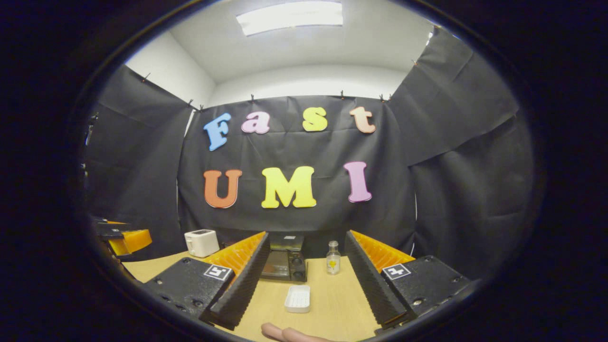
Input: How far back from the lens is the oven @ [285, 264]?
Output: Around 49.8 cm.
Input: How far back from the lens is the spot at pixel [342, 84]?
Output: Around 152.1 cm.
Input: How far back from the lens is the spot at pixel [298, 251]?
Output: Around 49.2 cm.
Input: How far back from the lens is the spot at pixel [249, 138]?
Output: Around 106.1 cm.
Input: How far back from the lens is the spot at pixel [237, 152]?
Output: Around 102.7 cm.
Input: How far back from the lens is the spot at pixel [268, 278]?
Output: Around 50.5 cm.
